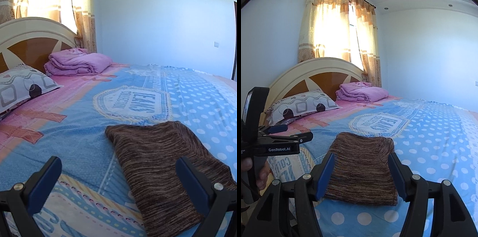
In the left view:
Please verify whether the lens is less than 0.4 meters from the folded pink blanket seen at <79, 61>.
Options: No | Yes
No
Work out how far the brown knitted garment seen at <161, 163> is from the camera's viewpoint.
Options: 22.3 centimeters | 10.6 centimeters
22.3 centimeters
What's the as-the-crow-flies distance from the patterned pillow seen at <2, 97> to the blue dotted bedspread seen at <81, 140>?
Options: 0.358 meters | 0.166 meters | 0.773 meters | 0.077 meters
0.358 meters
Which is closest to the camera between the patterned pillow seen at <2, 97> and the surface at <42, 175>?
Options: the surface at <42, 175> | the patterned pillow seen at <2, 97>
the surface at <42, 175>
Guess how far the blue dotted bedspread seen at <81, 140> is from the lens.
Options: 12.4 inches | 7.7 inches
12.4 inches
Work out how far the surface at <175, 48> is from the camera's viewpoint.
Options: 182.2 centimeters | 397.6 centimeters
182.2 centimeters
